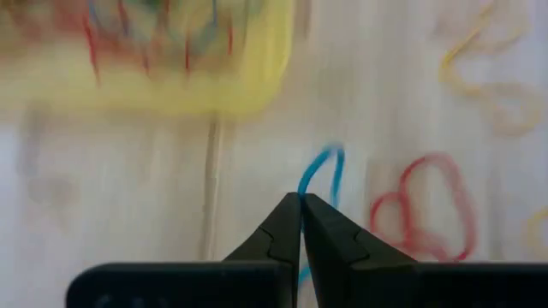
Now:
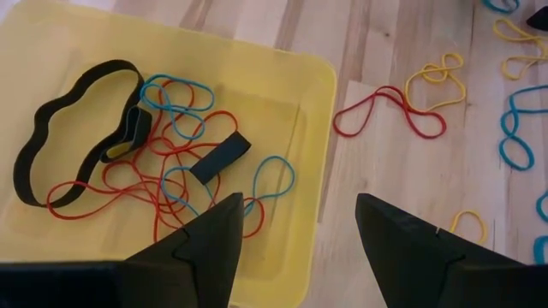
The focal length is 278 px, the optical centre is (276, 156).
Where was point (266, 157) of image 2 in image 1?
out of view
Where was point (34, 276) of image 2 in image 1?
on the gripper
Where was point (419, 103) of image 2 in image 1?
out of view
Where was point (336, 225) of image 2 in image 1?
[329, 43]
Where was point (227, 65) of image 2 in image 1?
out of view
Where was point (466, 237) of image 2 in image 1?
[494, 40]
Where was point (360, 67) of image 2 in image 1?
out of view
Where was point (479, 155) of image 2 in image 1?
out of view
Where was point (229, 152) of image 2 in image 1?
out of view
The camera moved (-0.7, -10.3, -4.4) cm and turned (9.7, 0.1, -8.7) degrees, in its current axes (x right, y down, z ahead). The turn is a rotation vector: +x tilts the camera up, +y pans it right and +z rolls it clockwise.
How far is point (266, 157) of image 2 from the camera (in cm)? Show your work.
In image 1: out of view, so can't triangulate
Depth by eye: about 26.1 cm
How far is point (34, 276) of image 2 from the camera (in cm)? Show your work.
In image 1: it moves with the camera, so can't triangulate
Depth by eye: about 3.4 cm
